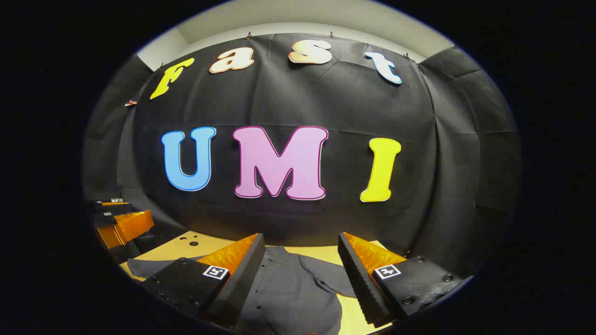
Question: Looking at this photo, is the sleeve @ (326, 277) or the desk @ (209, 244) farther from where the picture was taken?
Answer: the desk

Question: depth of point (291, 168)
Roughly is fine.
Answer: 55 cm

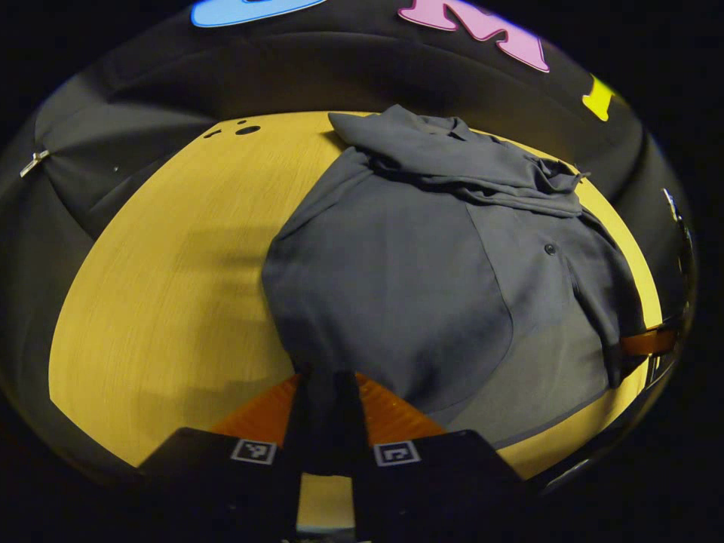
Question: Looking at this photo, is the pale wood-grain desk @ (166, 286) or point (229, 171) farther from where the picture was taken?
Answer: point (229, 171)

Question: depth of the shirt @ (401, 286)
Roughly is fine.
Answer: 18 cm

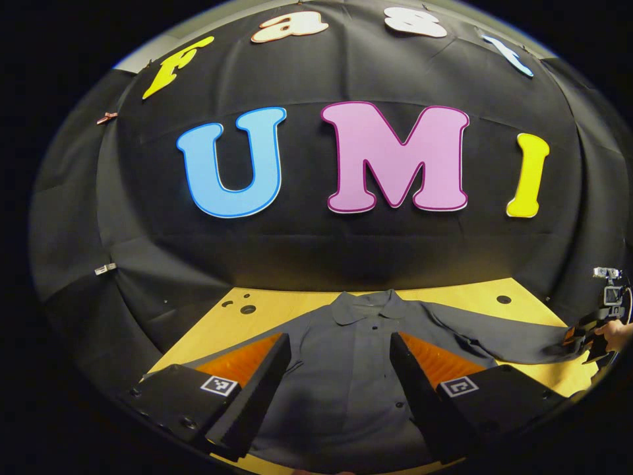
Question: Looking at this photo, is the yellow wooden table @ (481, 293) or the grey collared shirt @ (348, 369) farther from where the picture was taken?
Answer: the yellow wooden table

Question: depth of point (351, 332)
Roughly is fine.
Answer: 47 cm

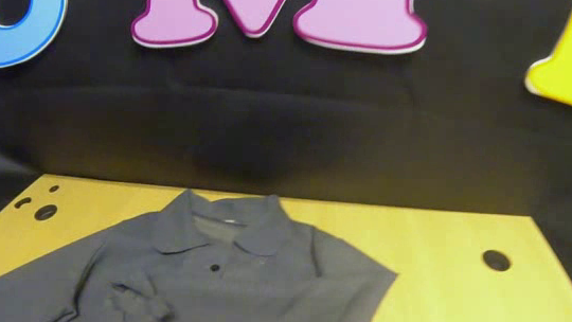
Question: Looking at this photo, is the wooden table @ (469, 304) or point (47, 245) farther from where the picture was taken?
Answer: point (47, 245)

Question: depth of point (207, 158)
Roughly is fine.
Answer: 56 cm

